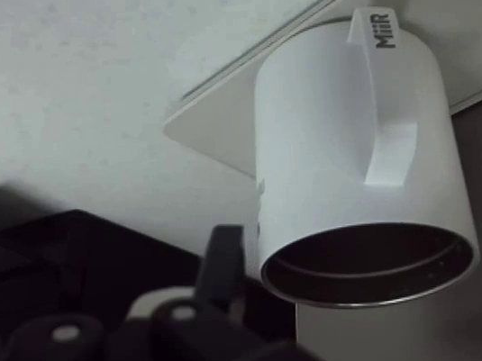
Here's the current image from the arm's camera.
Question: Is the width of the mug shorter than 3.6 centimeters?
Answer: Nope

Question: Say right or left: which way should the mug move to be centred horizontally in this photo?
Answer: Left

